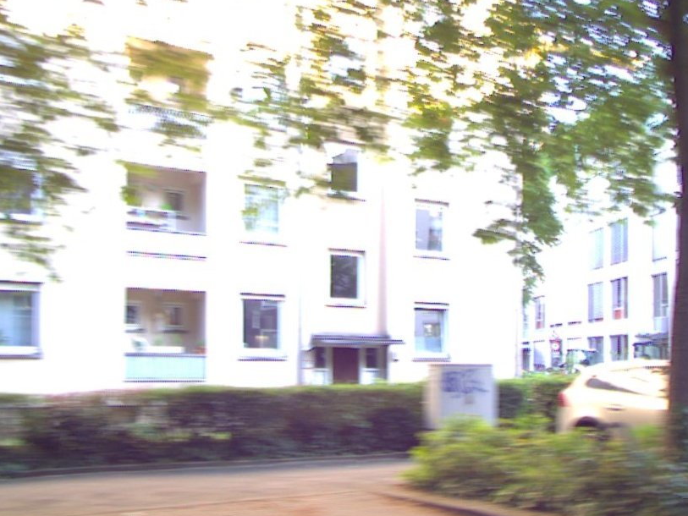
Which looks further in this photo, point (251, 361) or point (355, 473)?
point (251, 361)

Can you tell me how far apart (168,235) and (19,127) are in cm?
1190

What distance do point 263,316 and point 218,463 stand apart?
10633 millimetres

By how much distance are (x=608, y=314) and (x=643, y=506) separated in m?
44.2

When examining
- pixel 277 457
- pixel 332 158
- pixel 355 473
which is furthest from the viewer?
pixel 277 457

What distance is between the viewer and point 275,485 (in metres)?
9.21

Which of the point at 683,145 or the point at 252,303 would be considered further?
the point at 252,303

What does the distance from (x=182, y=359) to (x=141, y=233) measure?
2947mm

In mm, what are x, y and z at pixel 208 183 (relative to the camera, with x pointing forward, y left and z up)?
(20338, 3260, 1685)

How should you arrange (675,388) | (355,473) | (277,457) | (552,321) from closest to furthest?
(675,388) → (355,473) → (277,457) → (552,321)

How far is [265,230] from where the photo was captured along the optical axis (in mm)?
21149

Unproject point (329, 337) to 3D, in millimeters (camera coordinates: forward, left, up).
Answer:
(21992, 370, -2049)

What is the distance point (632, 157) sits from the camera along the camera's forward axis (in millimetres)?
11236

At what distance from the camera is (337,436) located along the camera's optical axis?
1239cm

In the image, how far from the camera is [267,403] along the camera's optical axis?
12017 mm

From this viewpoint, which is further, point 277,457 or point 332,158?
point 277,457

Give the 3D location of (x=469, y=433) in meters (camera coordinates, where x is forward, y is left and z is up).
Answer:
(8.97, -1.37, -1.84)

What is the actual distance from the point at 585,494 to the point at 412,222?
1967cm

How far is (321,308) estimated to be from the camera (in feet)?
71.9

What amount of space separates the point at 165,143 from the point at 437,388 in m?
5.95

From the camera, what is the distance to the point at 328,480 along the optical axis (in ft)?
31.1

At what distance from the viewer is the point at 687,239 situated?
23.7ft

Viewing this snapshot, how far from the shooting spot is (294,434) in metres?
12.0
